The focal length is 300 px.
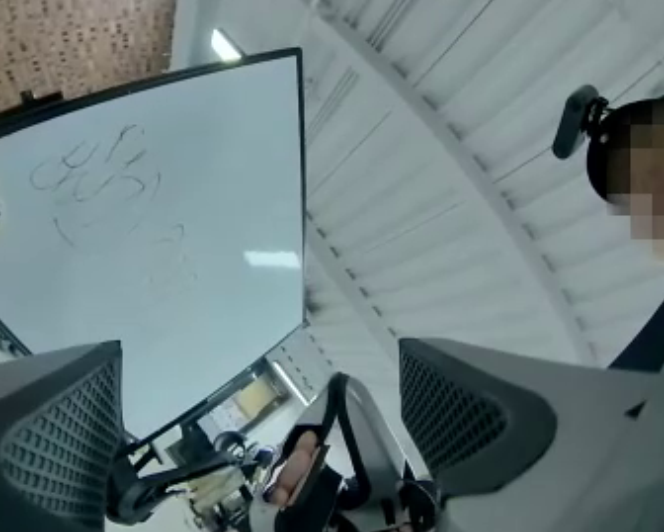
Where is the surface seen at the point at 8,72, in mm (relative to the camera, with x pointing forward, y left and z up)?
(1120, 2455, 1365)

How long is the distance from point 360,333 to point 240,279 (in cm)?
288.2

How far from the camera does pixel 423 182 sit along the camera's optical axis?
6.602 ft

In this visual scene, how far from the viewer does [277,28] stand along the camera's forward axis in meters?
1.816

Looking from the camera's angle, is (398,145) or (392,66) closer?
(392,66)

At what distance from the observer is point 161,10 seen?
173.0 cm

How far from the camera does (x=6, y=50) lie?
0.973 metres

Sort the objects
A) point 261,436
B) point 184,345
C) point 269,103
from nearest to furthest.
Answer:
1. point 269,103
2. point 184,345
3. point 261,436

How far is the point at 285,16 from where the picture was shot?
5.606ft

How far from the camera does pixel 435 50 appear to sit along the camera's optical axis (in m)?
1.406

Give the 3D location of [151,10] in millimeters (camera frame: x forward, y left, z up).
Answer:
(1653, 1514, 2180)

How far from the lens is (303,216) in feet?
3.317

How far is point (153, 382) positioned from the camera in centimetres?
85.9

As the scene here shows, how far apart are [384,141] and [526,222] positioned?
1063 millimetres

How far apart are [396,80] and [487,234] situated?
1.142 metres

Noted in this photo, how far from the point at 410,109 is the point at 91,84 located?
2841mm

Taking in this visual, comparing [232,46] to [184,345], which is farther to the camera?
[232,46]

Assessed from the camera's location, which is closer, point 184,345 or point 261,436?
point 184,345

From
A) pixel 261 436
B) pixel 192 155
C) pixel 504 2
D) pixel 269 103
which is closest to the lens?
pixel 192 155

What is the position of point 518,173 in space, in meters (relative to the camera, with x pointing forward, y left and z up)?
(1.565, -1.081, 0.473)

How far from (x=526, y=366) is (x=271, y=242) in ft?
3.008

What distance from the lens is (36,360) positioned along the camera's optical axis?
51 mm

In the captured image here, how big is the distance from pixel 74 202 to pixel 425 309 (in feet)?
8.809
